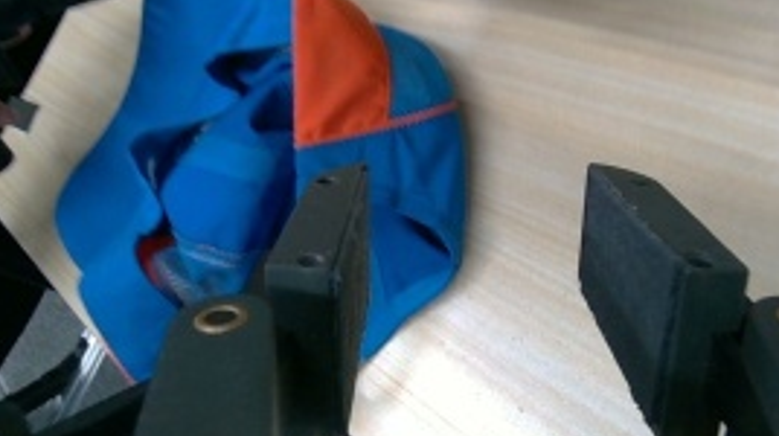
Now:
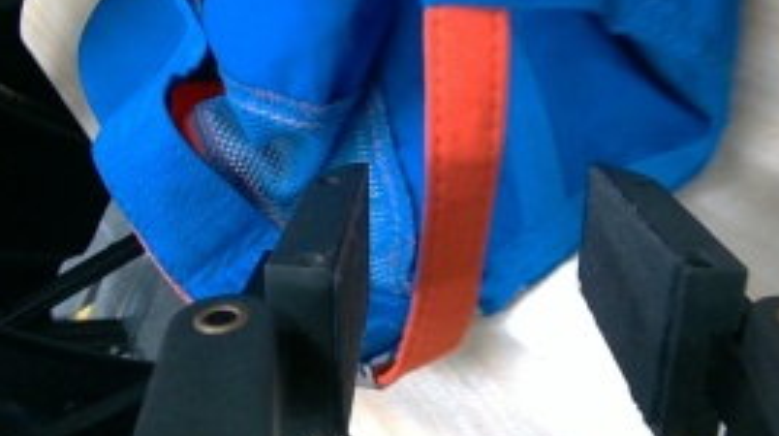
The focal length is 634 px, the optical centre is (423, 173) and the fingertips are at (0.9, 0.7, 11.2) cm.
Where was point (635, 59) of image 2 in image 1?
[412, 226]
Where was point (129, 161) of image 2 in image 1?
[106, 293]
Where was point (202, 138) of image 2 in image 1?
[158, 276]
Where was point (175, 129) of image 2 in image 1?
[141, 270]
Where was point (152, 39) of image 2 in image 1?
[119, 206]
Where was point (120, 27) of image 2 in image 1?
[92, 196]
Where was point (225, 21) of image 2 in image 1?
[179, 201]
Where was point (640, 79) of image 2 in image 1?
[416, 235]
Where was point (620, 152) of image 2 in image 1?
[408, 276]
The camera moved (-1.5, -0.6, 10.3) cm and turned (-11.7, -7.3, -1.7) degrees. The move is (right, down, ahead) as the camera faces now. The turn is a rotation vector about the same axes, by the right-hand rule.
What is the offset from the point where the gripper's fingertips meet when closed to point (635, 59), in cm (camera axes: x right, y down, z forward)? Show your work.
Same point in image 1: (412, 226)
Lens distortion: small
Without the rotation = (412, 226) rotated by (11.7, 7.3, 1.7) degrees = (494, 97)
Disparity in x = 494 − 635 = -141 px
Pixels from centre = 494 − 423 = 71 px
Depth = (focal length × move right − pixels from centre × move ahead) ÷ disparity = (634 × (-1.5) − 71 × 10.3) ÷ (-141) = (-951 − 731.3) ÷ (-141) = -1682.3 ÷ (-141) = 11.9 cm
Right of the camera = (x − centre x) × depth ÷ focal length = (635 − 423) × 11.9 ÷ 634 = 4.0 cm
Down from the camera = (y − centre y) × depth ÷ focal length = (59 − 173) × 11.9 ÷ 634 = -2.1 cm
Offset = (right, down, depth) − fingertips = (4.0, -2.1, 11.9) − (0.9, 0.7, 11.2) = (3.1, -2.8, 0.7) cm
Between the fingers? no
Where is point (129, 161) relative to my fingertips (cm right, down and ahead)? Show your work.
Same point in image 1: (106, 293)
Lens distortion: small
Without the rotation = (106, 293) rotated by (11.7, 7.3, 1.7) degrees = (204, 152)
Disparity in x = 204 − 129 = 75 px
Pixels from centre = 204 − 423 = -219 px
Depth = (focal length × move right − pixels from centre × move ahead) ÷ disparity = (634 × (-1.5) − (-219) × 10.3) ÷ 75 = (-951 − (-2255.7)) ÷ 75 = 1304.7 ÷ 75 = 17.4 cm
Right of the camera = (x − centre x) × depth ÷ focal length = (129 − 423) × 17.4 ÷ 634 = -8.1 cm
Down from the camera = (y − centre y) × depth ÷ focal length = (161 − 173) × 17.4 ÷ 634 = -0.3 cm
Offset = (right, down, depth) − fingertips = (-8.1, -0.3, 17.4) − (0.9, 0.7, 11.2) = (-9.0, -1.0, 6.2) cm
Between the fingers? no
